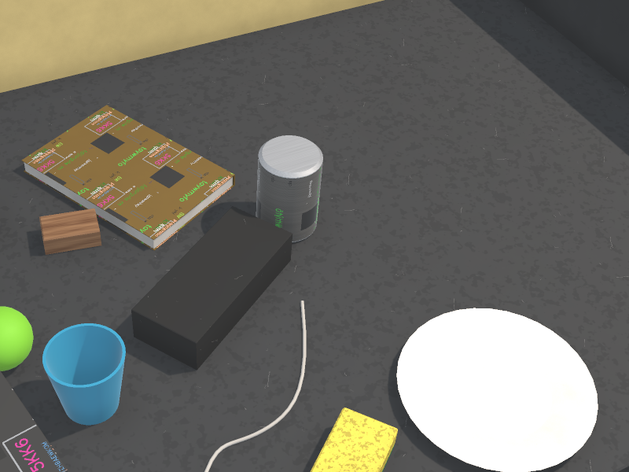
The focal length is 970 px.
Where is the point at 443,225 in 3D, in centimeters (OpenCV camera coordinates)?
(15.9, -1.3, 119.2)

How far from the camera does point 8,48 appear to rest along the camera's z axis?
4.201ft

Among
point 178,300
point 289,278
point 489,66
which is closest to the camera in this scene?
point 178,300

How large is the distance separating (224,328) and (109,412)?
15.2 cm

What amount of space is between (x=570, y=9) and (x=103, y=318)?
88.0 centimetres

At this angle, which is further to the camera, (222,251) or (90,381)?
(222,251)

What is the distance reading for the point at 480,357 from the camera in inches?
41.05

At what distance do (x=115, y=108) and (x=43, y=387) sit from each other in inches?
18.35

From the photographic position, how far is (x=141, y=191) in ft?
3.84

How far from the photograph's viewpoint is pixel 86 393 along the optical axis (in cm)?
90.1

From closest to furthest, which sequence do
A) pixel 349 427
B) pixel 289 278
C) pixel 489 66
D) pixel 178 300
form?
pixel 349 427 → pixel 178 300 → pixel 289 278 → pixel 489 66

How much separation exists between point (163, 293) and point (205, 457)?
184 millimetres

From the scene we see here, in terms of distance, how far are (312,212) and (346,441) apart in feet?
1.01

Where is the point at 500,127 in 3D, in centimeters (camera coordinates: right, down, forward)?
(25.8, -15.1, 134.2)

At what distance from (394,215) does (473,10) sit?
20.34 inches

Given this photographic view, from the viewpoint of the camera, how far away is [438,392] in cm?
100.5

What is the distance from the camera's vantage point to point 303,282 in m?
1.11

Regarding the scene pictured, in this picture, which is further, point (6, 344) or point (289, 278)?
point (289, 278)

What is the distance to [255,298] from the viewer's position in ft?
3.53

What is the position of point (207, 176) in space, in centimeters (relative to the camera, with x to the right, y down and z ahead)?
(-13.3, -7.4, 119.8)

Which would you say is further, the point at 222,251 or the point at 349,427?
the point at 222,251

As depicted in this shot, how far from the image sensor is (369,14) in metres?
1.53

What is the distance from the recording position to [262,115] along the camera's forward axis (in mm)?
1324
